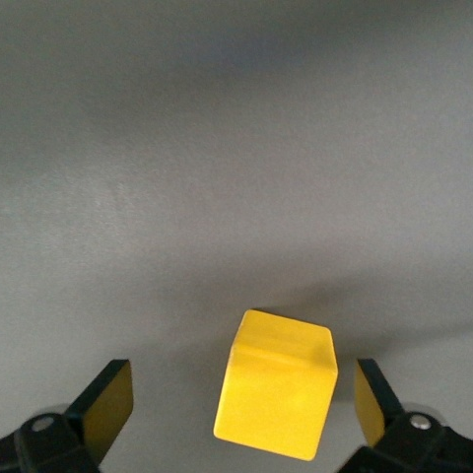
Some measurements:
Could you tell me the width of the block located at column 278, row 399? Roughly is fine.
5 cm
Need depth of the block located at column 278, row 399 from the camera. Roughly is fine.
17 cm
